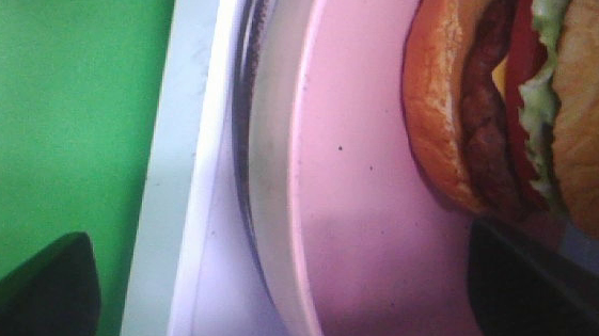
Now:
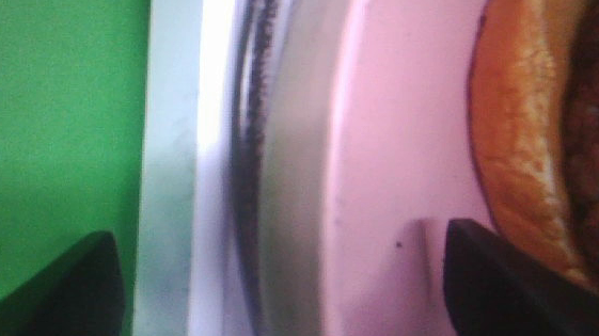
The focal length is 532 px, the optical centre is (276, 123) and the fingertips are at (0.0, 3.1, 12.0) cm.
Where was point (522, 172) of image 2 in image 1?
[432, 107]
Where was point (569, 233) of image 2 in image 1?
[460, 153]
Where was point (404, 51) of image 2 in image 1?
[358, 12]
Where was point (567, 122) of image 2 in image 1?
[465, 74]
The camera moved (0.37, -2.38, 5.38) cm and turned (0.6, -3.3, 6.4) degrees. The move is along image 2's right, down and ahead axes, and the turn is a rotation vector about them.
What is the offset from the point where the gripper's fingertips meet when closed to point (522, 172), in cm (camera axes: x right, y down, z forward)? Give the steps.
Same point in image 1: (432, 107)
Lens distortion: small
Without the rotation = (432, 107) rotated by (-0.6, 3.3, -6.4) degrees = (463, 93)
Parallax in y = 93 - 172 = -79 px
Pixels from centre = 93 - 123 = -30 px
Depth = (focal length · move down - pixels from centre · move ahead) / parallax = (532 · (-2.38) - (-30) · 5.38) / (-79) = (-1266.16 - (-161.4)) / (-79) = -1104.76 / (-79) = 14.0 cm
Right of the camera = (x - centre x) · depth / focal length = (522 - 276) · 14.0 / 532 = 6.5 cm
Down from the camera = (y - centre y) · depth / focal length = (172 - 123) · 14.0 / 532 = 1.3 cm
From the fingertips = (right, down, depth) - fingertips = (6.5, 1.3, 14.0) - (0.0, 3.1, 12.0) = (6.5, -1.8, 2.0) cm
Between the fingers? no
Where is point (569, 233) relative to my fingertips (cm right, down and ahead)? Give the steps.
Same point in image 1: (460, 153)
Lens distortion: small
Without the rotation = (460, 153) rotated by (-0.6, 3.3, -6.4) degrees = (498, 136)
Parallax in y = 136 - 233 = -97 px
Pixels from centre = 136 - 123 = 13 px
Depth = (focal length · move down - pixels from centre · move ahead) / parallax = (532 · (-2.38) - 13 · 5.38) / (-97) = (-1266.16 - 69.94) / (-97) = -1336.1 / (-97) = 13.8 cm
Right of the camera = (x - centre x) · depth / focal length = (569 - 276) · 13.8 / 532 = 7.6 cm
Down from the camera = (y - centre y) · depth / focal length = (233 - 123) · 13.8 / 532 = 2.9 cm
From the fingertips = (right, down, depth) - fingertips = (7.6, 2.9, 13.8) - (0.0, 3.1, 12.0) = (7.6, -0.2, 1.8) cm
Between the fingers? no
